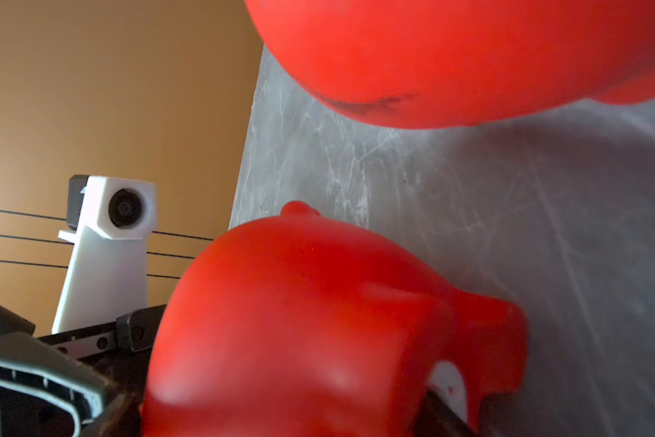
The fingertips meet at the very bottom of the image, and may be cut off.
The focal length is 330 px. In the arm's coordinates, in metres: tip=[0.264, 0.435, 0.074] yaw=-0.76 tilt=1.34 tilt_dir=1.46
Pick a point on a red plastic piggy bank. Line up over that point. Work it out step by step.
Red plastic piggy bank: pixel (312, 325)
Going straight down, the gripper lands at: (454, 407)
Offset right in the picture ≈ 0.035 m (measured parallel to the ground, though from here the point appears left of the landing spot)
Offset up in the picture ≈ 0.018 m
Picture right, in the arm's axes = (cos(yaw), sin(yaw)) = (cos(-0.76), sin(-0.76)) = (0.725, -0.689)
Picture up, in the arm's axes = (-sin(yaw), cos(yaw)) = (0.689, 0.725)
Move = offset right * picture right + offset up * picture up = 0.035 * (0.725, -0.689) + 0.018 * (0.689, 0.725) = (0.038, -0.011) m
Target = tip + move = (0.264, 0.435) + (0.038, -0.011) = (0.302, 0.424) m
Length of the move = sqrt(0.038^2 + (-0.011)^2) = 0.040 m
Lined up before moving (within 0.02 m)? 0.040 >= 0.02, so no
